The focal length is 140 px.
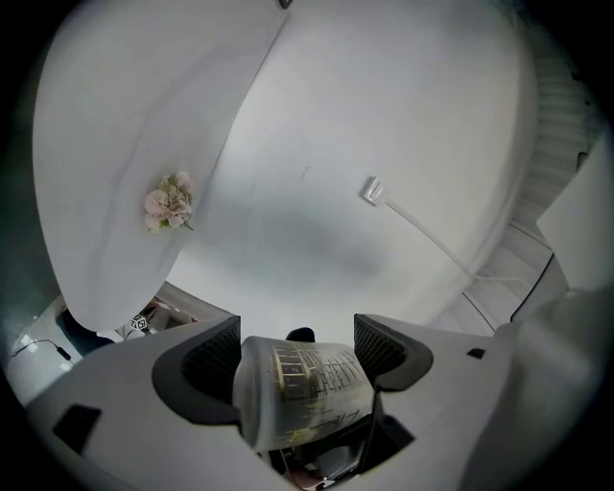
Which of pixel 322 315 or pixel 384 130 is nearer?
pixel 384 130

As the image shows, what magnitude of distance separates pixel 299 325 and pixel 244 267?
55.4 centimetres

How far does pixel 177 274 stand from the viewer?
686mm

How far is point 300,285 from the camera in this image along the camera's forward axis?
2.365 feet

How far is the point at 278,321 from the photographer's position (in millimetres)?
873

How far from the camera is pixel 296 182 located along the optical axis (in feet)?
1.620

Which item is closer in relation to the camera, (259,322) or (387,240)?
(387,240)

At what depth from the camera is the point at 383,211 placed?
21.43 inches

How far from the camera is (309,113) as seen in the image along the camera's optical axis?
1.253 ft

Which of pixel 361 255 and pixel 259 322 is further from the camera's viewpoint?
pixel 259 322

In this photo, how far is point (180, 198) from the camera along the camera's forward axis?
0.868ft

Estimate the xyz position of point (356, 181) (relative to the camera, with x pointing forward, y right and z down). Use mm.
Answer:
(492, 183, -237)

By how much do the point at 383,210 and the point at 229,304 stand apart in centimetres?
96.9

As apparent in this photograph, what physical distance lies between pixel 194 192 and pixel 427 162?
2.873ft

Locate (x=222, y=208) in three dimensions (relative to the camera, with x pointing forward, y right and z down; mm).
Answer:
(527, -340, -151)

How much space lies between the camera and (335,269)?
26.76 inches

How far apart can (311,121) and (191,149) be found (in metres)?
0.377
